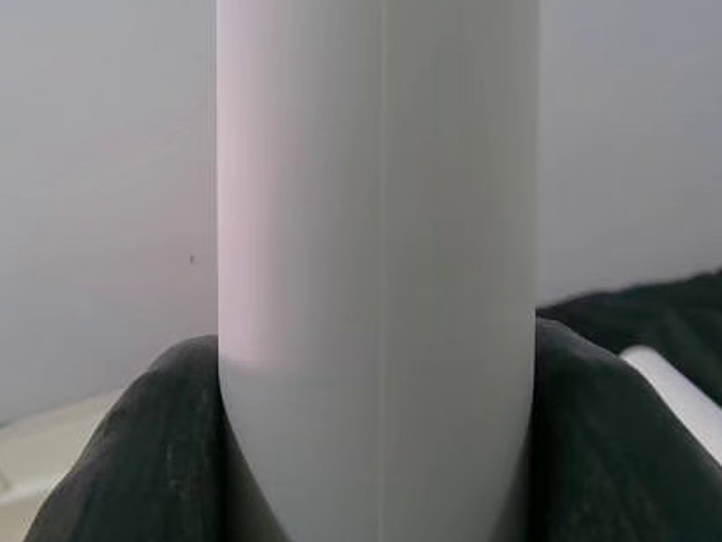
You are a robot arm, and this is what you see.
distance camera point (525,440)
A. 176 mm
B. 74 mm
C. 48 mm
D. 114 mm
B
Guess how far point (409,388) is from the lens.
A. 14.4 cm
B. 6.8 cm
B
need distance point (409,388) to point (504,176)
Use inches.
0.9 in
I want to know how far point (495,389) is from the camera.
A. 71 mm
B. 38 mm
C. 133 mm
A
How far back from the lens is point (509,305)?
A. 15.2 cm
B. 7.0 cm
B
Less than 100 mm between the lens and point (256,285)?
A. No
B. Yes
B
